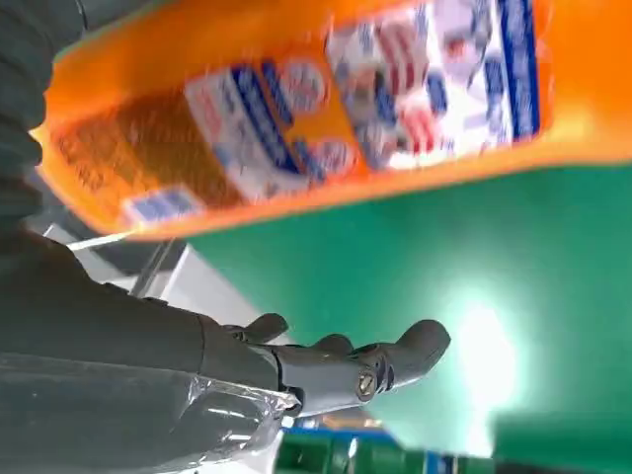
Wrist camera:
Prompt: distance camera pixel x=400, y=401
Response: 44.5 centimetres

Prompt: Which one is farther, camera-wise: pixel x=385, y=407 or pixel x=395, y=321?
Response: Pixel x=385, y=407

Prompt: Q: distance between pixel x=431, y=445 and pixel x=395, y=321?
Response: 30.1 centimetres

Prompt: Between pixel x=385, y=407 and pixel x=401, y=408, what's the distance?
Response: 1.8 centimetres

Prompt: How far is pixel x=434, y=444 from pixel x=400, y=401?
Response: 13.1 centimetres

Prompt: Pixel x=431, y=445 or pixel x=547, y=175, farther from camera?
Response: Pixel x=431, y=445

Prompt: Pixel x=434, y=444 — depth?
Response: 52.3 centimetres

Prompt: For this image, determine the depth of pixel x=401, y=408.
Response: 45.6 centimetres

